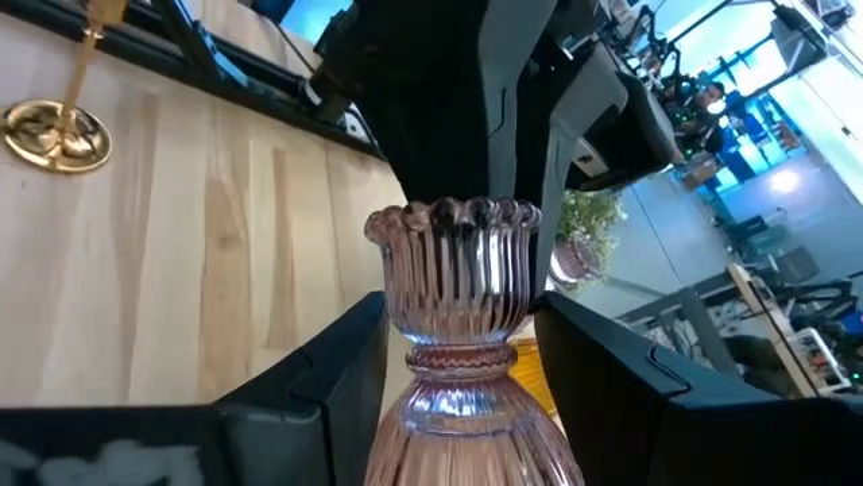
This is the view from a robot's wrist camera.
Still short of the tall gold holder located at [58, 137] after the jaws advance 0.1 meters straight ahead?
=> Yep.
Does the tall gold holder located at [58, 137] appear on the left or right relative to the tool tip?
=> The tall gold holder located at [58, 137]? left.
